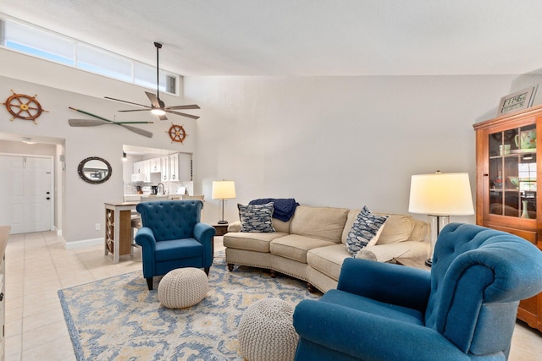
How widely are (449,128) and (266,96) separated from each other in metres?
2.82

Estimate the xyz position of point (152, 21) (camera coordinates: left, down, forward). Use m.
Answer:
(1.31, -1.77, 2.73)

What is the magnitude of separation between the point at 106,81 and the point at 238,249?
176 inches

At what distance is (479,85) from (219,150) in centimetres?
436

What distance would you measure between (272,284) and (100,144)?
4254 millimetres

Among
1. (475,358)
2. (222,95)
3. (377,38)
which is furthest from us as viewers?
(222,95)

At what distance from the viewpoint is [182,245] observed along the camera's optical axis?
2.86 m

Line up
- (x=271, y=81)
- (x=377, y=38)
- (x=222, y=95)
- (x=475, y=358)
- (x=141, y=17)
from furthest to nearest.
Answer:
1. (x=222, y=95)
2. (x=271, y=81)
3. (x=141, y=17)
4. (x=377, y=38)
5. (x=475, y=358)

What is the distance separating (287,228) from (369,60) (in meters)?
2.31

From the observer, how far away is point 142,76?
18.1ft

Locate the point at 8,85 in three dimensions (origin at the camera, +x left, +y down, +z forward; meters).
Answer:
(4.12, -1.49, 3.87)

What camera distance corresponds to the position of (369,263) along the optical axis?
63.7 inches

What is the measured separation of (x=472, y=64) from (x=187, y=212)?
3519 millimetres

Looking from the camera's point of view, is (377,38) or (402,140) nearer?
(377,38)

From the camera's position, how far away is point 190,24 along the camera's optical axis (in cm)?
254

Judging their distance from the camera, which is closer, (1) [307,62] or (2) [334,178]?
(1) [307,62]

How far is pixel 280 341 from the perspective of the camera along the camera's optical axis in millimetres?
1449

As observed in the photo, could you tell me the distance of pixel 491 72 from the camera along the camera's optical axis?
237 centimetres

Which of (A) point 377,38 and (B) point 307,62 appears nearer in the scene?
(A) point 377,38

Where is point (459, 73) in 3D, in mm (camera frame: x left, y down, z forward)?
(-1933, -1103, 2525)

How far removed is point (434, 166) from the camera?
109 inches

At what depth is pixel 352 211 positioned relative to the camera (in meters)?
3.03

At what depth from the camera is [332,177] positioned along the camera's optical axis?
3.57 m
